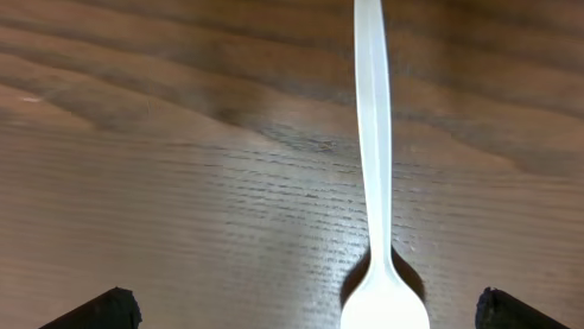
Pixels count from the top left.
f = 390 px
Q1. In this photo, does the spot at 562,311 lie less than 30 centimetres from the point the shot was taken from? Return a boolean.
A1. true

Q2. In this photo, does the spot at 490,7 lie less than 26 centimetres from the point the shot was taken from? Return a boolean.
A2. true

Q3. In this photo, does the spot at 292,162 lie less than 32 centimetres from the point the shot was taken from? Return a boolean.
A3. true

